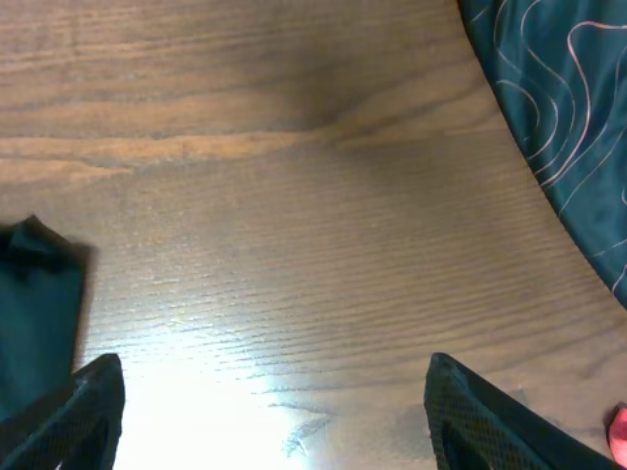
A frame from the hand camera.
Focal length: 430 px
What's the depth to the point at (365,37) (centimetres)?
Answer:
29.6 cm
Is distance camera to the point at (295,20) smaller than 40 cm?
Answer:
Yes
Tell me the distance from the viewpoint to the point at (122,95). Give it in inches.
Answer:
10.8 in
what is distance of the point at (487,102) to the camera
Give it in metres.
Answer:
0.306 m
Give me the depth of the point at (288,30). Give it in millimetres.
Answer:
289 mm
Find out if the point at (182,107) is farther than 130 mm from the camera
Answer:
Yes
